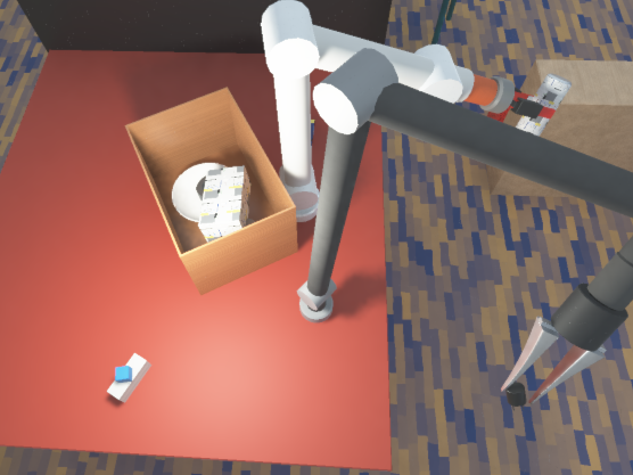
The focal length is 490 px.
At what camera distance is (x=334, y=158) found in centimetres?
57.9

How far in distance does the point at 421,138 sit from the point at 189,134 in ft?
2.88

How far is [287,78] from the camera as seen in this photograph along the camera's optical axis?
83.6 cm

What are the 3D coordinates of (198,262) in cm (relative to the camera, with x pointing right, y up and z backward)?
(-25.3, -5.3, -103.8)

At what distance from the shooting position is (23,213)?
50.15 inches

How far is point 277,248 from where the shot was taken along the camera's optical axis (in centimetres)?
116.5

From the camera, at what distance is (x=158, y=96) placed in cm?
146.5

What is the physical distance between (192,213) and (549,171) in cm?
93.0

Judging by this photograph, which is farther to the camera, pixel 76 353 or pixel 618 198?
pixel 76 353

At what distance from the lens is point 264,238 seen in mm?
1092

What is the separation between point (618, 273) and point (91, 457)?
170.0 cm

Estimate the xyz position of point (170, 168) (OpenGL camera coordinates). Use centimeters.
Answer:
(-40.1, 19.0, -132.6)

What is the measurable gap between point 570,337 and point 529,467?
50.28 inches

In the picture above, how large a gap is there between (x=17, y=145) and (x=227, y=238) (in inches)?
31.95

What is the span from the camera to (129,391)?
1054 mm

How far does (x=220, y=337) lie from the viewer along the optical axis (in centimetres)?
113.3

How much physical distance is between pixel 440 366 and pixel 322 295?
3.160ft

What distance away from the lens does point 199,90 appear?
1477 mm

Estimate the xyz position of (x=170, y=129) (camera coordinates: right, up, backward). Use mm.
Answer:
(-366, 269, -1209)
